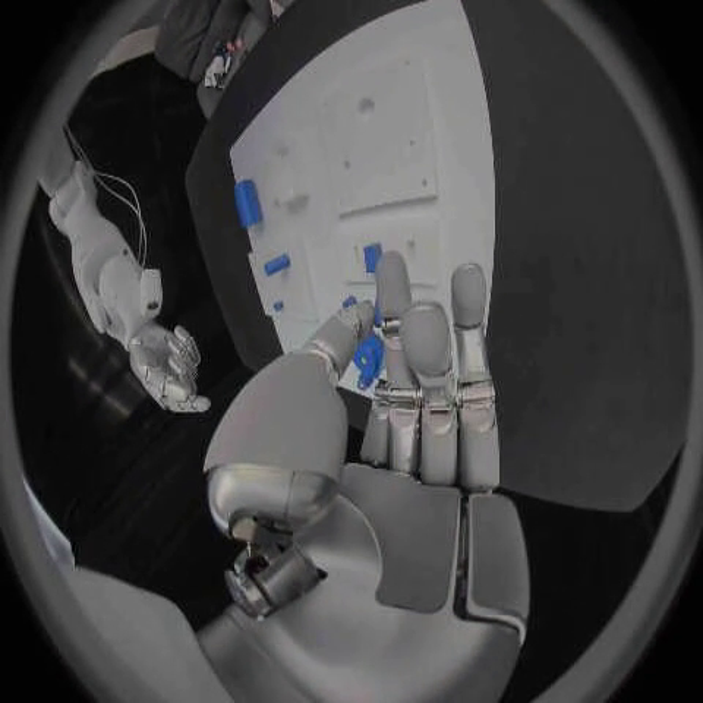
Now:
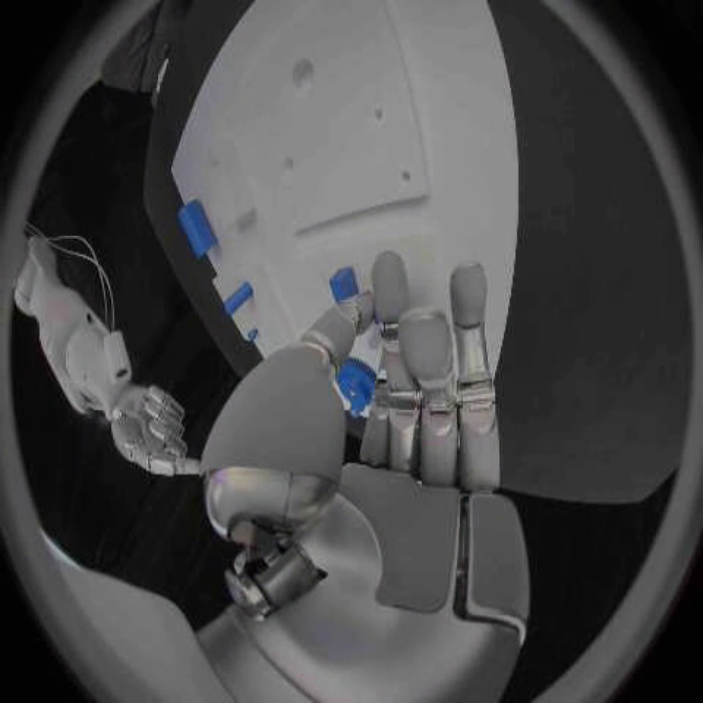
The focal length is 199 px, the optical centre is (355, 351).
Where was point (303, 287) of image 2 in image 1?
[336, 262]
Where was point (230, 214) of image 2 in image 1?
[286, 195]
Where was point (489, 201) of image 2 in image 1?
[476, 202]
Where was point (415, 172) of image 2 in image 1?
[430, 179]
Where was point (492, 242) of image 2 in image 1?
[479, 230]
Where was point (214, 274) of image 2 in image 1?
[249, 249]
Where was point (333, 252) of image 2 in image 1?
[366, 233]
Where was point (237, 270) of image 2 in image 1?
[279, 242]
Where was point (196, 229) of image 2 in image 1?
[249, 202]
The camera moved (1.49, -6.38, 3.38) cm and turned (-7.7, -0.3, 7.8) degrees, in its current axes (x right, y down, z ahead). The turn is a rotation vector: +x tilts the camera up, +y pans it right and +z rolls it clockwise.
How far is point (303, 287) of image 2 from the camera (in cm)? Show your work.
Same point in image 1: (336, 262)
Lens distortion: too large to triangulate
Estimated depth ≈ 18.6 cm
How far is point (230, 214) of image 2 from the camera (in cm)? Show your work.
Same point in image 1: (286, 195)
Lens distortion: too large to triangulate
Estimated depth ≈ 14.3 cm
